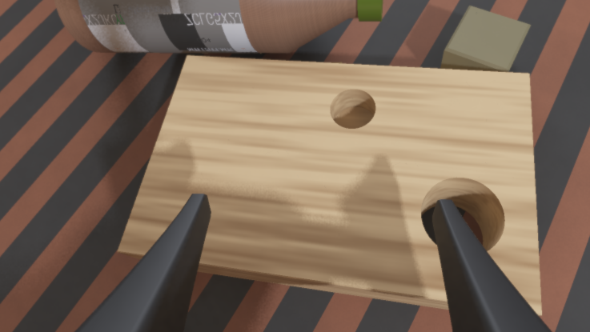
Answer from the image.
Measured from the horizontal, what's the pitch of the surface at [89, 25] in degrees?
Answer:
70°
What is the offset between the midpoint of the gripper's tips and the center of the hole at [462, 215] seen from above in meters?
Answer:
0.05 metres
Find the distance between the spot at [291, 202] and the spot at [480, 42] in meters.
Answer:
0.13 metres
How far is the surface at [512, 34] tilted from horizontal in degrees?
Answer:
0°
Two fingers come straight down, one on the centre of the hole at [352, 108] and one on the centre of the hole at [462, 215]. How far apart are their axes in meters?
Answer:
0.07 metres
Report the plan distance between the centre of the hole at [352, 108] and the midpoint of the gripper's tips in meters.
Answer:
0.06 metres
